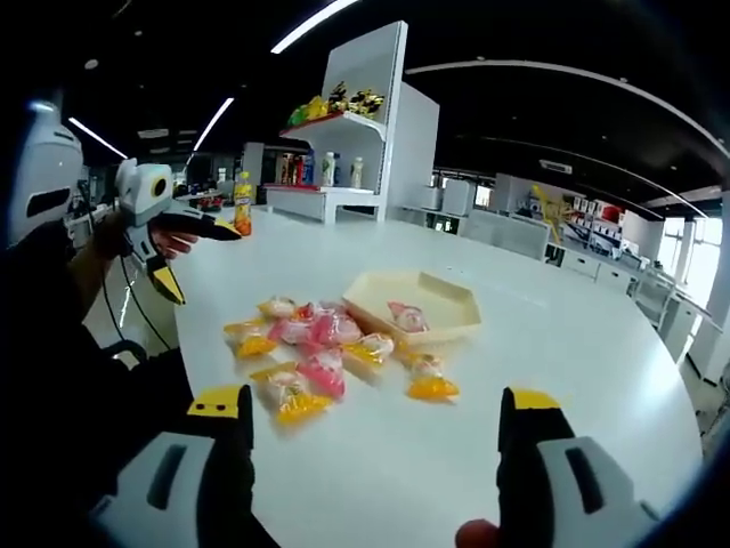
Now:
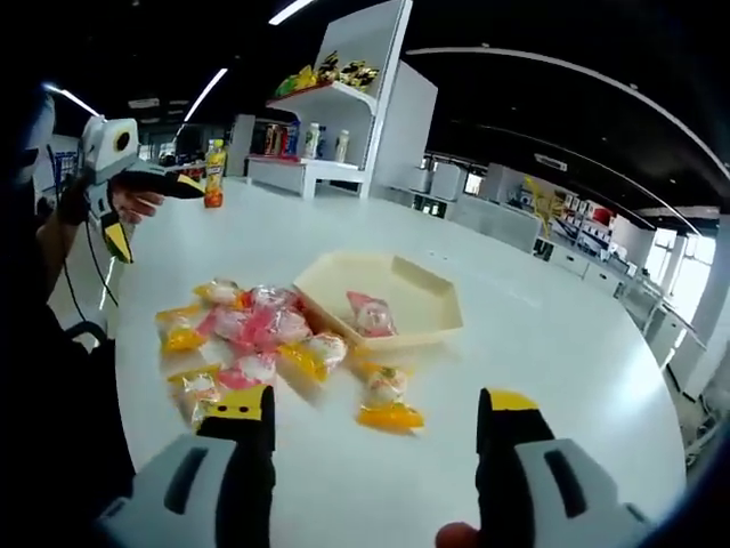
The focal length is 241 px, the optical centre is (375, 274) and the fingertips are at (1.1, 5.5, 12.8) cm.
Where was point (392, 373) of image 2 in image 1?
[432, 358]
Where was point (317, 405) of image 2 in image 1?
[375, 386]
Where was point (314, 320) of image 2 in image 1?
[363, 324]
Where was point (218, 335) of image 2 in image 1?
[285, 340]
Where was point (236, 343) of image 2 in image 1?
[307, 343]
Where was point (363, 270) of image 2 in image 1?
[394, 285]
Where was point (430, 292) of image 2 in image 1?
[453, 300]
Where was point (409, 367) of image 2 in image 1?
[442, 355]
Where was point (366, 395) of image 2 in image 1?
[412, 375]
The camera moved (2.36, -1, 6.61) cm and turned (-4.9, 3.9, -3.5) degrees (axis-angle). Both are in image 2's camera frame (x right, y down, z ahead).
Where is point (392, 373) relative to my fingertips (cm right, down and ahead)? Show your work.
Match in image 1: (432, 358)
Lens distortion: small
With the camera's turn undone = (432, 358) rotated by (4.9, -3.9, 3.5) degrees = (409, 337)
Shift in y = 337 - 373 = -36 px
Pixels from centre = 337 - 274 = 63 px
Depth = (focal length * move down - pixels from centre * move ahead) / shift = (241 * (-1) - 63 * 6.61) / (-36) = (-241 - 416.43) / (-36) = -657.43 / (-36) = 18.3 cm
Right of the camera ≈ 1.4 cm
Down from the camera ≈ 8.0 cm
Offset = (right, down, depth) - fingertips = (1.4, 8.0, 18.3) - (1.1, 5.5, 12.8) = (0.3, 2.5, 5.5) cm
Between the fingers? no
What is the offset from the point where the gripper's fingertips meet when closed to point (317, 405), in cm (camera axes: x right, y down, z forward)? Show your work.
Match in image 1: (375, 386)
Lens distortion: too large to triangulate
Depth by eye ≈ 16.0 cm
Right of the camera ≈ -4.4 cm
Down from the camera ≈ 10.0 cm
Offset = (right, down, depth) - fingertips = (-4.4, 10.0, 16.0) - (1.1, 5.5, 12.8) = (-5.5, 4.5, 3.2) cm
Between the fingers? no
